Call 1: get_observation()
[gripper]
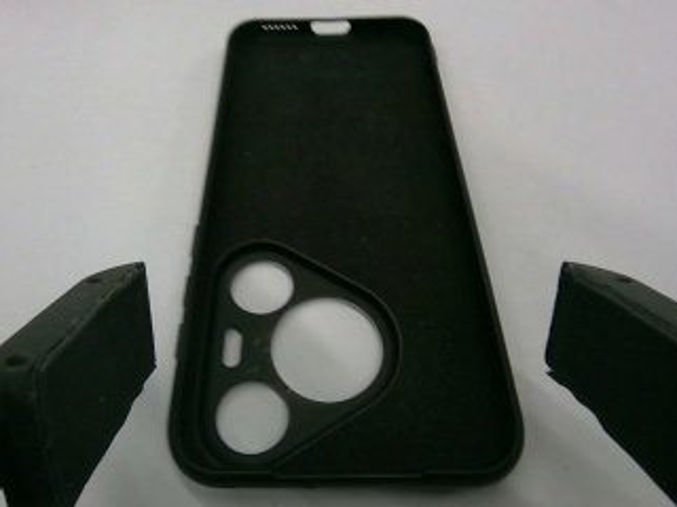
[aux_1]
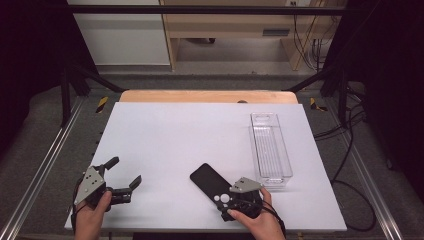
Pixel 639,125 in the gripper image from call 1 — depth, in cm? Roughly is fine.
16
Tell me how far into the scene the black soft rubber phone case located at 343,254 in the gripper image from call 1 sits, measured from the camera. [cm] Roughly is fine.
14
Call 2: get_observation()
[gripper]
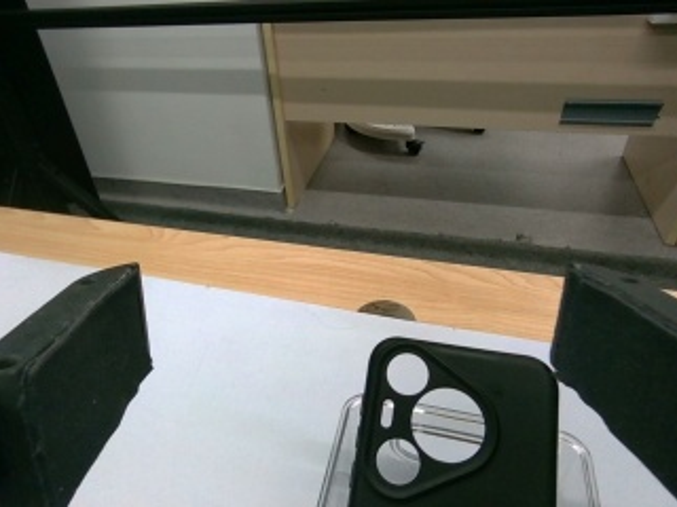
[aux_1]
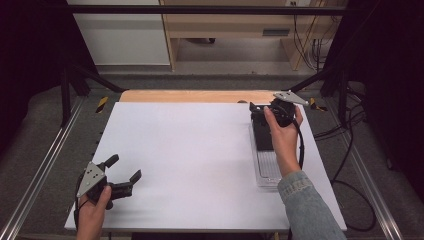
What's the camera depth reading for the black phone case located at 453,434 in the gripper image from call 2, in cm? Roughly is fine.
19
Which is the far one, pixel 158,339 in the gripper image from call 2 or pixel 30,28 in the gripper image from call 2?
pixel 30,28 in the gripper image from call 2
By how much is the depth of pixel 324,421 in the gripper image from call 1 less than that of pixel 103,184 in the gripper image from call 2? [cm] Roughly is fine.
165
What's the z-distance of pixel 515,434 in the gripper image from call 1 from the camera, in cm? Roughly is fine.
11
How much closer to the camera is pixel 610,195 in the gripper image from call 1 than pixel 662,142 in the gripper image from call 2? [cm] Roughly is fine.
134
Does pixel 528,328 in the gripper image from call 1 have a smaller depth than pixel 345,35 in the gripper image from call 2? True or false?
true
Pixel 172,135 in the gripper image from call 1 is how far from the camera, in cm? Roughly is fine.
16
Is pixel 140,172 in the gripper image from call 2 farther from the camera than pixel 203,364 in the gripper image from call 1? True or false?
true
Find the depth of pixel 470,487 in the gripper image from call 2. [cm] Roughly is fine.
18
